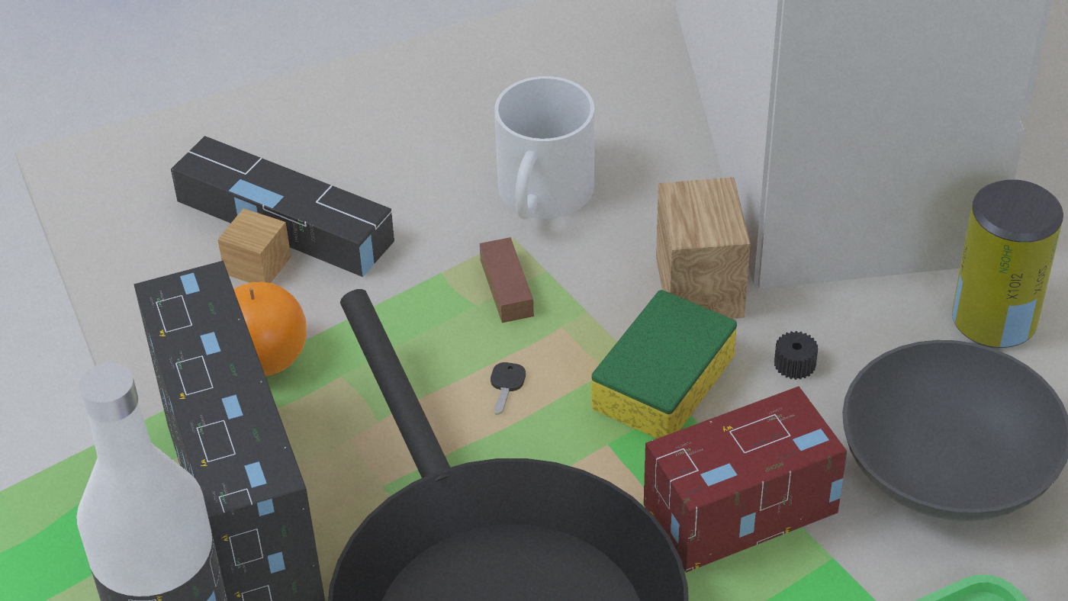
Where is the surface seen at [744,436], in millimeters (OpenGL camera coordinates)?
(146, -94, -1357)

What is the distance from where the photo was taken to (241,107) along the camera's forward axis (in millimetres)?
1724

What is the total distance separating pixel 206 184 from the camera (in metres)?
1.602

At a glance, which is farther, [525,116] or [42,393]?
[42,393]

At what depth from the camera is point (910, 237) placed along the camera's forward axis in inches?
60.45

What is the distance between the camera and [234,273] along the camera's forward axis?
1573 mm

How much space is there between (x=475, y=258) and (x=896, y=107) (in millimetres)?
364

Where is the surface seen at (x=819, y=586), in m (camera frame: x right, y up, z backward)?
(0.198, -0.198, -1.354)

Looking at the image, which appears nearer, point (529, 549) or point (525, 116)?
point (529, 549)

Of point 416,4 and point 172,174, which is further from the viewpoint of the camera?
point 416,4

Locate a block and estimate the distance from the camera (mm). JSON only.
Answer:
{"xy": [506, 280], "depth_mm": 1540}

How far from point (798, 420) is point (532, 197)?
13.43 inches

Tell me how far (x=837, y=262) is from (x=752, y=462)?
26.5 centimetres

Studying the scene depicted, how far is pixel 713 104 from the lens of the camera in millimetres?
1659

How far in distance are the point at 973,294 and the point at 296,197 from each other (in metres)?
0.541

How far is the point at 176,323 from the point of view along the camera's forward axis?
1.331 meters

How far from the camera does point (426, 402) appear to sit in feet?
4.853

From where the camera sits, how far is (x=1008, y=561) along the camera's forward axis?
1.367 meters
